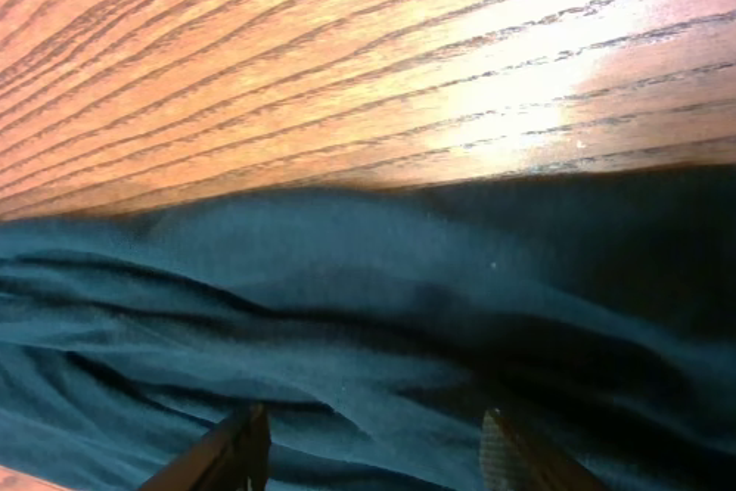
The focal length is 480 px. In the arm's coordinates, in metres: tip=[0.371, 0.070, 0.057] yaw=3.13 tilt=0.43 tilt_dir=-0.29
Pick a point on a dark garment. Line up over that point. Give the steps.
Dark garment: at (618, 304)
Where the gripper would land: (456, 311)
Error right in the picture ≈ 0.045 m
Error up in the picture ≈ 0.013 m
Picture right, in the arm's axes = (cos(yaw), sin(yaw)) = (cos(3.13), sin(3.13)) = (-1.000, 0.012)
Picture up, in the arm's axes = (-sin(yaw), cos(yaw)) = (-0.012, -1.000)
Move = error right × picture right + error up × picture up = 0.045 × (-1.000, 0.012) + 0.013 × (-0.012, -1.000) = (-0.045, -0.012) m
Goal = tip + move = (0.371, 0.070) + (-0.045, -0.012) = (0.326, 0.058) m
Distance to move = √((-0.045)² + (-0.012)²) = 0.047 m
Lined up before moving (within 0.02 m)? 0.047 ≥ 0.02, so no
